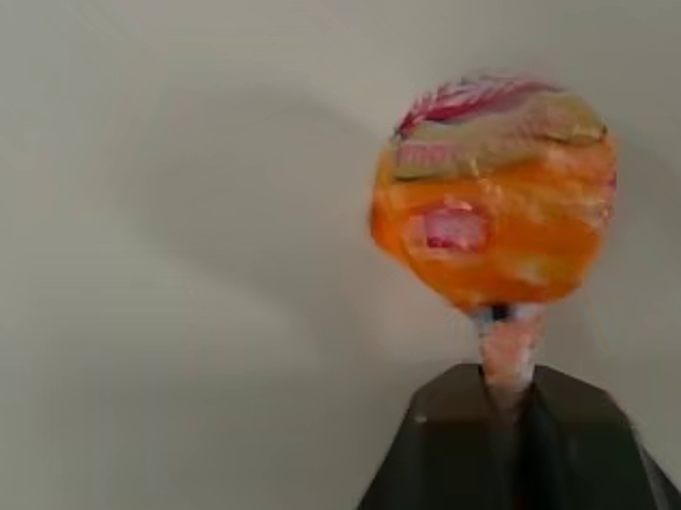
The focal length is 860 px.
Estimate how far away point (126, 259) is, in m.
0.100
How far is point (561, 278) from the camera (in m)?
0.093
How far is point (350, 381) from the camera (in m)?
0.103
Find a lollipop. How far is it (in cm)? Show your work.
Pixel: (494, 188)
Edges: (379, 162), (585, 270)
Size in the image = √((585 - 379)² + (270 - 162)²) = 233 px
True size ≈ 2.6 cm
Depth = focal length · true size / size in the image = 860 · 2.6 / 233 = 9.6 cm
